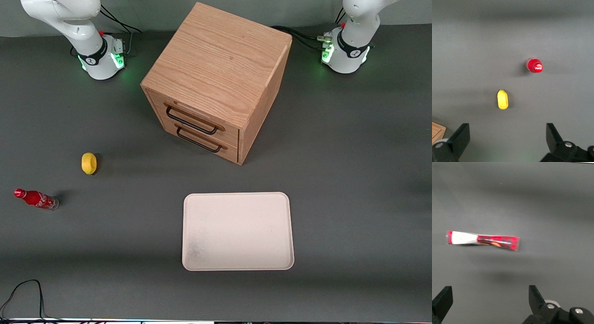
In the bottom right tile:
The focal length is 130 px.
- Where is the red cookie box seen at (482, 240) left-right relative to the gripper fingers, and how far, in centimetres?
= left 4
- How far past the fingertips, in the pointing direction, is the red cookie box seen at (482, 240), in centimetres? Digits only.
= 23
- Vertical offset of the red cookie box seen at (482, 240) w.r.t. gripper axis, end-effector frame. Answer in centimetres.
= up 3
